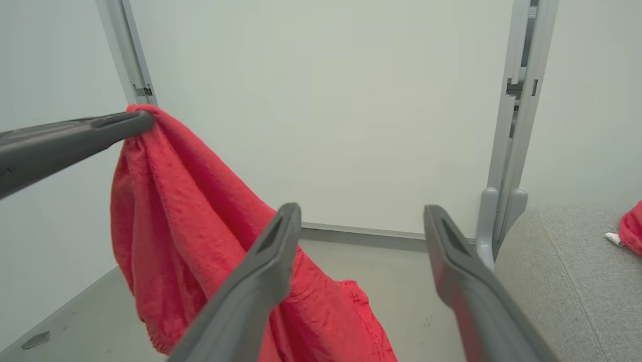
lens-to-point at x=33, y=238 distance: 67.6cm
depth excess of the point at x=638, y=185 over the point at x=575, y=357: 35.6cm
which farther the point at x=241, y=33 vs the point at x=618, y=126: The point at x=241, y=33
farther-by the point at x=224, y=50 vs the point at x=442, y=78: 14.9cm
